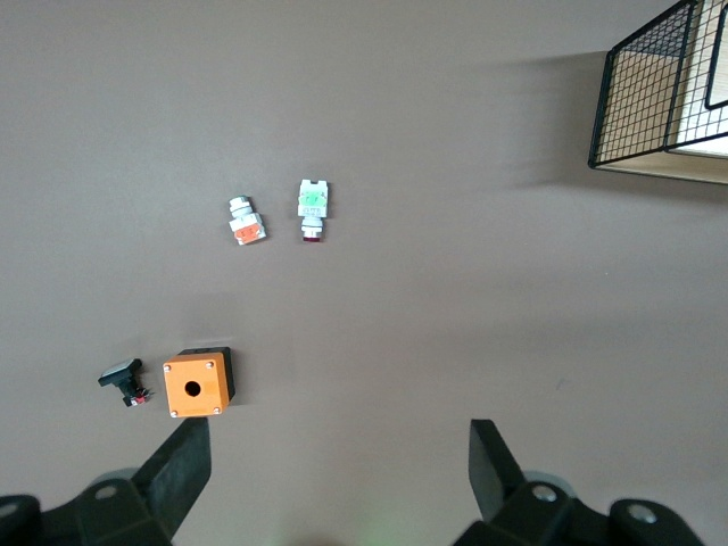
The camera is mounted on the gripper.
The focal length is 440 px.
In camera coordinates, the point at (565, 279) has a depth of 25.1 in.
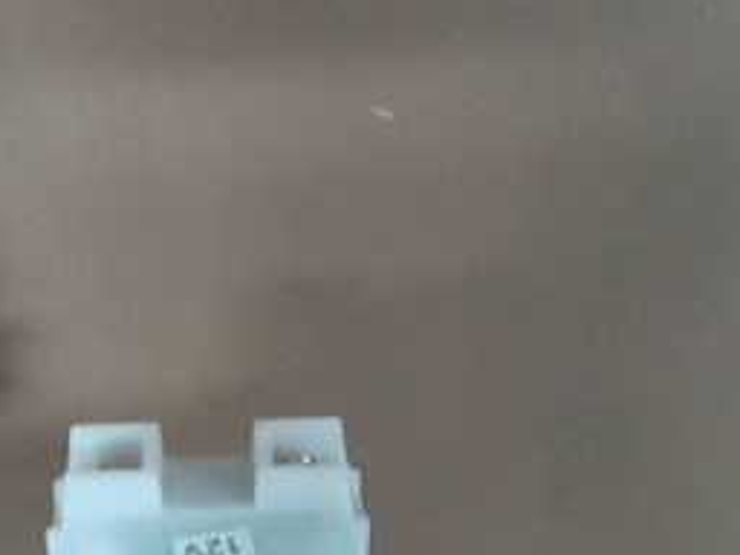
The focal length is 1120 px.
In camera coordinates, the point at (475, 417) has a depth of 8.5 in.
